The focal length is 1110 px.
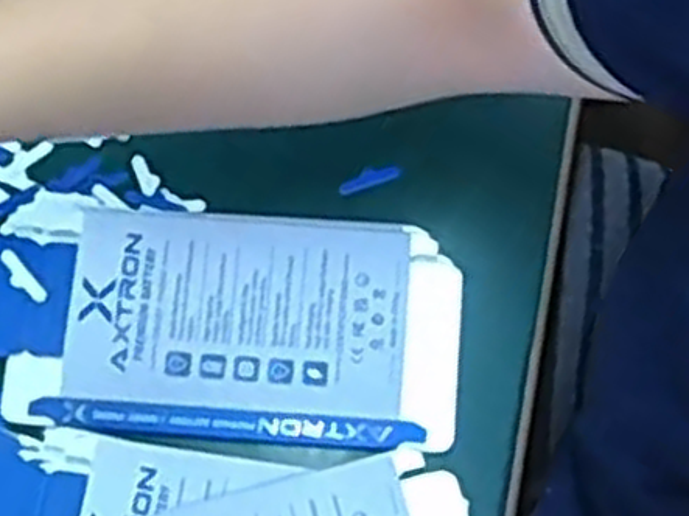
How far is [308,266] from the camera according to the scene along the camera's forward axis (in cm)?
45.0

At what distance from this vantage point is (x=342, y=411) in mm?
433

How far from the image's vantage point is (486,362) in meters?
0.440

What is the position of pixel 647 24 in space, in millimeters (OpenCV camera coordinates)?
(86, -66, 315)

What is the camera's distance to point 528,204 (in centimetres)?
46.0

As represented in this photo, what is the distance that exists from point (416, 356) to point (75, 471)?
0.456 ft

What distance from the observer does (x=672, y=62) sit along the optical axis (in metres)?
0.317

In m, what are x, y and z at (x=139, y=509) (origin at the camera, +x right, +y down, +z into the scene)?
(-0.078, 0.095, 0.418)

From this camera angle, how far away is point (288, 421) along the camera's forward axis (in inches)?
17.03

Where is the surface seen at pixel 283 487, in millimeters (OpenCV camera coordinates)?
(-23, 87, 421)

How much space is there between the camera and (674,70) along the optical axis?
318 mm

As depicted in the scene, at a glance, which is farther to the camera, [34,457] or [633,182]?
[633,182]

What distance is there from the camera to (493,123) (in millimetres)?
472

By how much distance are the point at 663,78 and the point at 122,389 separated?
236 mm

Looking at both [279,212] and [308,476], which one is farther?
[279,212]

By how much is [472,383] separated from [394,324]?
0.039 metres

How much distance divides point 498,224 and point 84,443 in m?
0.187

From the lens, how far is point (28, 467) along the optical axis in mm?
429

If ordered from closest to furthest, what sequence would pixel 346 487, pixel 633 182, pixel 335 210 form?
pixel 346 487 < pixel 335 210 < pixel 633 182

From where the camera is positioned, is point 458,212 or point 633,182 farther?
point 633,182

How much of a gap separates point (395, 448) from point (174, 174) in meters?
0.149

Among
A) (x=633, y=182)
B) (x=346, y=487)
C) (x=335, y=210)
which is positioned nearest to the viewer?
(x=346, y=487)
